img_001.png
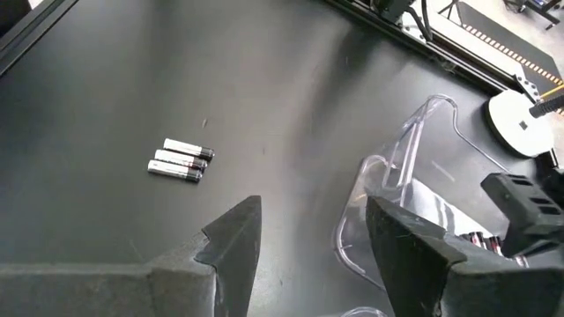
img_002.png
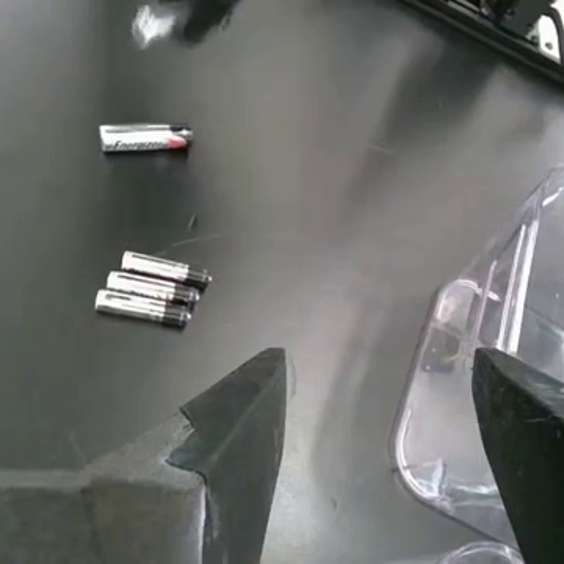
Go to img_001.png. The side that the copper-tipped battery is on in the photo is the left.
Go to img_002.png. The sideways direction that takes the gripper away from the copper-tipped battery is right.
